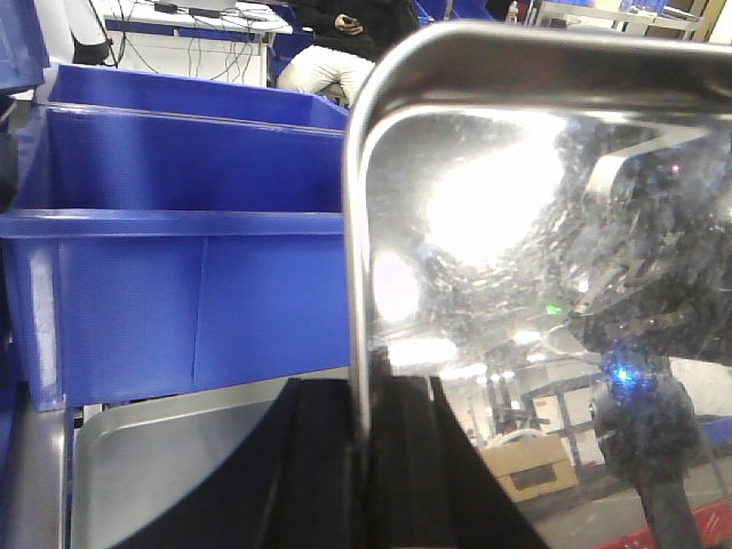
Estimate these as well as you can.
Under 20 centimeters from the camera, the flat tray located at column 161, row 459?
No.
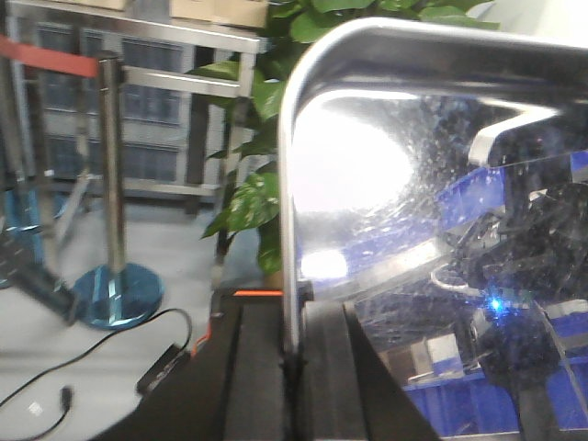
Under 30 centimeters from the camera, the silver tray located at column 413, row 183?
Yes.
